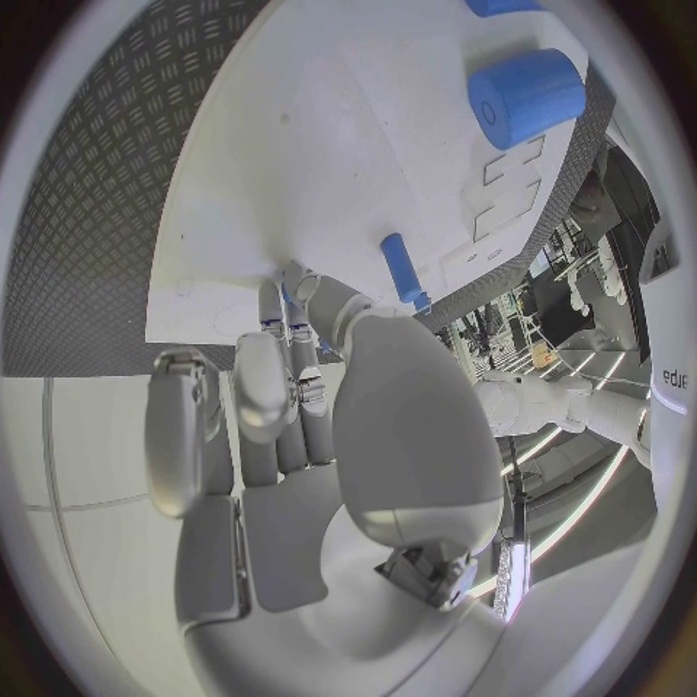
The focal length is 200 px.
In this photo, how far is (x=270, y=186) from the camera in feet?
0.266

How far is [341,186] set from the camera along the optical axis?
9.4cm

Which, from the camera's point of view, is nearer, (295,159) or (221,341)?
(295,159)

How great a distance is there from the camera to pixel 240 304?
6.22 inches

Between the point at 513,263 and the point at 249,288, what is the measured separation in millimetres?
464

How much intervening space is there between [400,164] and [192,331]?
0.673 feet

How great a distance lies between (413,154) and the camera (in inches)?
3.29

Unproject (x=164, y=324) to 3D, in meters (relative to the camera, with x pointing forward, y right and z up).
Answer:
(0.132, -0.156, 0.016)

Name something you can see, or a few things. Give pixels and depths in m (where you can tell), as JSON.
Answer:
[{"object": "thick cylinder", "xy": [526, 98]}, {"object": "board", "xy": [320, 161], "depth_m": 0.078}, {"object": "upright peg", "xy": [400, 270], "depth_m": 0.123}]

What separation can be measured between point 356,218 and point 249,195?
0.222 feet

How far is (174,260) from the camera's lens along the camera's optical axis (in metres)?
0.091

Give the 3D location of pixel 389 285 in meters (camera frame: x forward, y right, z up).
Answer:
(0.221, 0.056, 0.058)

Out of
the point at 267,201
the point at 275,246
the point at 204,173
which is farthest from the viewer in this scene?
the point at 275,246

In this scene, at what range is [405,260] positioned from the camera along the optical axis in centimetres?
12.3

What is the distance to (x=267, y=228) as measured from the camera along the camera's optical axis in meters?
0.103

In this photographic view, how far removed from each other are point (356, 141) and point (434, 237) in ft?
0.379

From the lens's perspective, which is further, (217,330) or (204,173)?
(217,330)

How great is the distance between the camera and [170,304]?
0.117 metres
